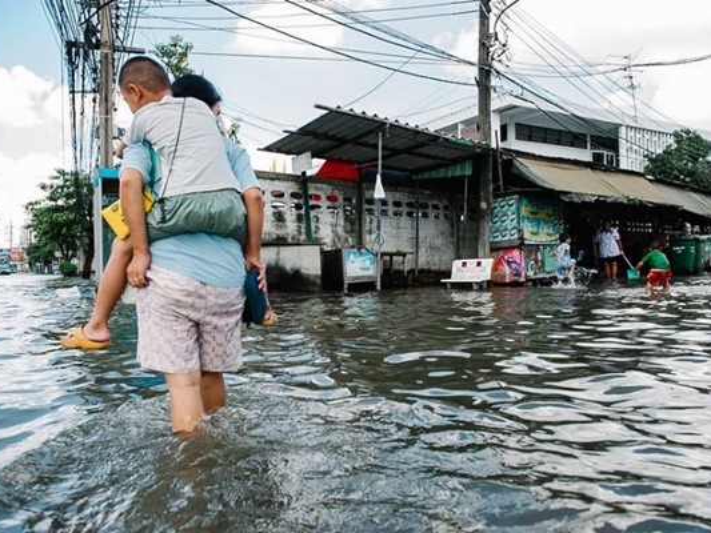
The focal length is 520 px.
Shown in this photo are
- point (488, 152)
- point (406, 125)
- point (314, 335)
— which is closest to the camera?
point (314, 335)

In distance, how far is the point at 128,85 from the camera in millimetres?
2283

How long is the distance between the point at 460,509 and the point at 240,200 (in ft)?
4.88

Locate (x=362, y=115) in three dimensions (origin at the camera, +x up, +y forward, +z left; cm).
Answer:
(310, 1066, -14)

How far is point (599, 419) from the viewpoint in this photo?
262 centimetres

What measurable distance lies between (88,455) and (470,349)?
126 inches

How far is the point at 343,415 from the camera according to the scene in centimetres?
275

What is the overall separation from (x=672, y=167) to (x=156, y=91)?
30.2 meters

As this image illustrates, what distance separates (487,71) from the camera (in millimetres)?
14350

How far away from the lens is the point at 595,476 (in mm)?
1928

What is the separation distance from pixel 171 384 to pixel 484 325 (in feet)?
14.8

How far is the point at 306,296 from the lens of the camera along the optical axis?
11.1m

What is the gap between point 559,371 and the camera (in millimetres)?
3698

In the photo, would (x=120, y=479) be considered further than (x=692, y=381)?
No

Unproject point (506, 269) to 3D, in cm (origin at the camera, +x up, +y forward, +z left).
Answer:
(-9, 1408, -409)

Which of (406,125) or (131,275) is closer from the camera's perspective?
(131,275)

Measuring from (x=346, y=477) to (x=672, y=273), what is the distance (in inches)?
795

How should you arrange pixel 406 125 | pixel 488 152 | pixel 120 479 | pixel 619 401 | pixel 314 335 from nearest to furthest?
pixel 120 479
pixel 619 401
pixel 314 335
pixel 406 125
pixel 488 152

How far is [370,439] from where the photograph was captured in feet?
7.73

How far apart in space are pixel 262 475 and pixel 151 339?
72cm

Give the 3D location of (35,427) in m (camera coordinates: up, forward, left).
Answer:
(-0.83, 2.72, 1.66)

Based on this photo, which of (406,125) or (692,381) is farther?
(406,125)

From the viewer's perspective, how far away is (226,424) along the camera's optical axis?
2.44 meters
